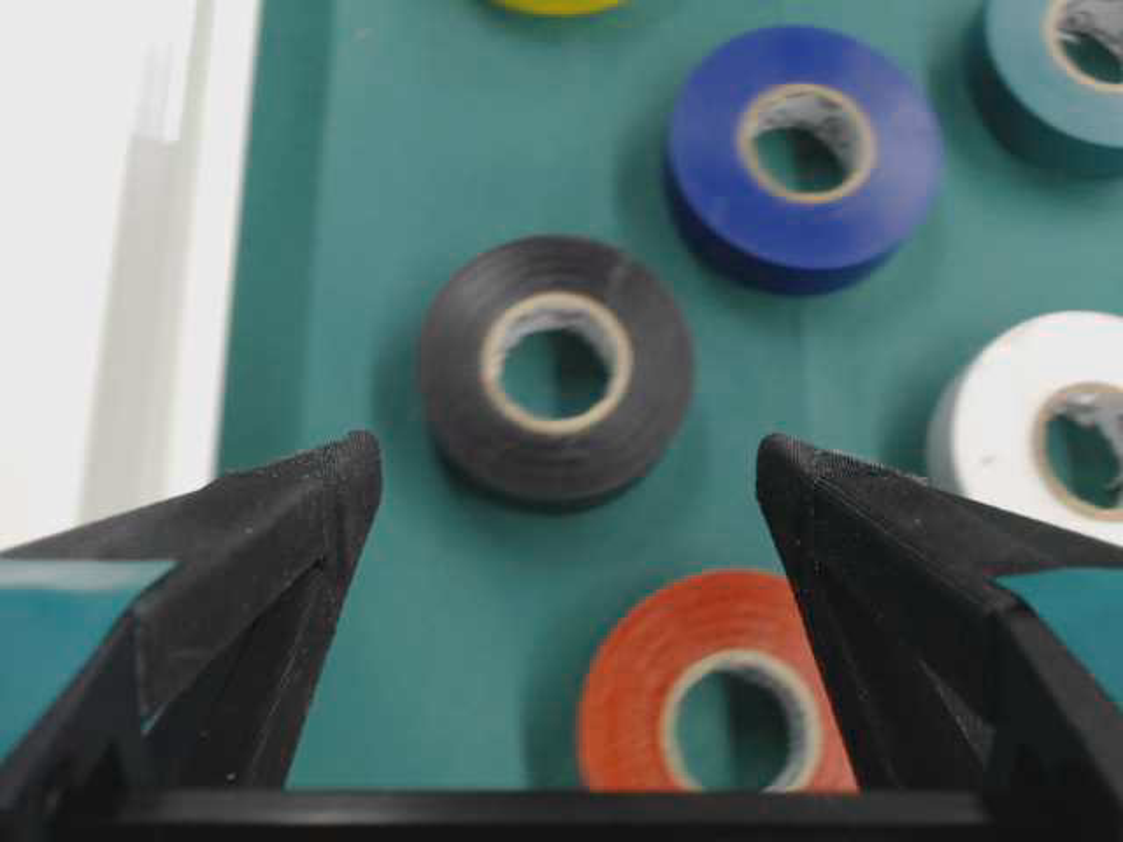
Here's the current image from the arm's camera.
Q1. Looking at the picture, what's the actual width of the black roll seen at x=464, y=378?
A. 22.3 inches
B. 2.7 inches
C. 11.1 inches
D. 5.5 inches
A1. B

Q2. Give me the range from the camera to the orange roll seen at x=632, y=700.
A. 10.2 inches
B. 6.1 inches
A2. A

